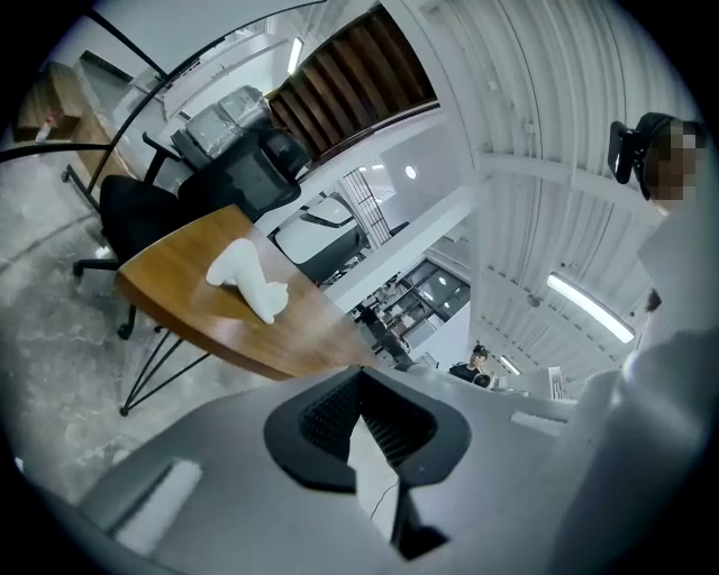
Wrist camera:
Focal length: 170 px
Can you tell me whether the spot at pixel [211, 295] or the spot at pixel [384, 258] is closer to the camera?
the spot at pixel [211, 295]
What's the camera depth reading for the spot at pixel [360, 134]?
6.0 feet
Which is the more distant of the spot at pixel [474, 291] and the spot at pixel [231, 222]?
the spot at pixel [474, 291]
